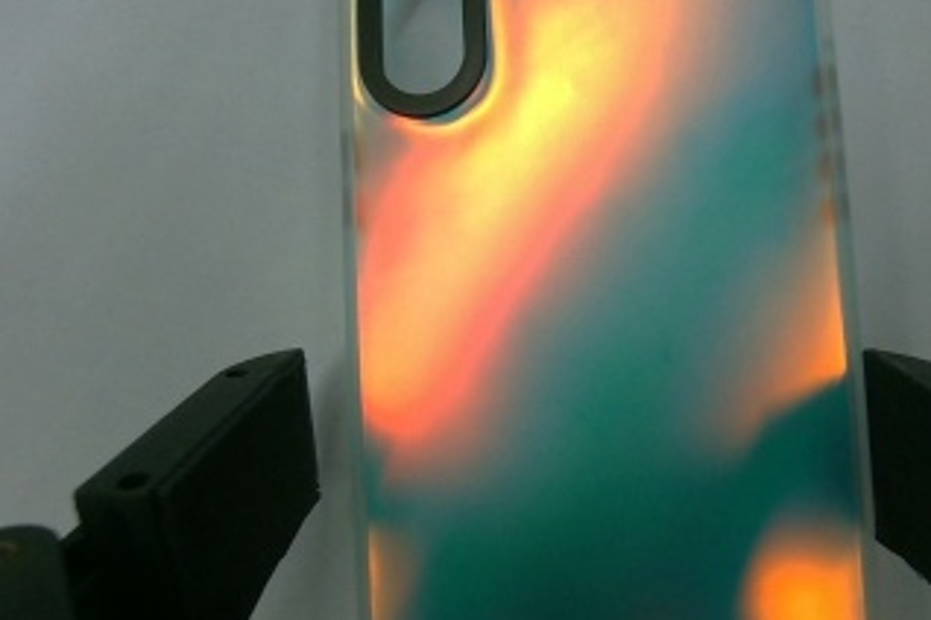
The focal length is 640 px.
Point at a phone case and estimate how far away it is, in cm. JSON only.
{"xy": [610, 457], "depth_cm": 8.5}
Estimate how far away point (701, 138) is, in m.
0.09
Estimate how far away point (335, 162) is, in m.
0.11
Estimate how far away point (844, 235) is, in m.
0.10
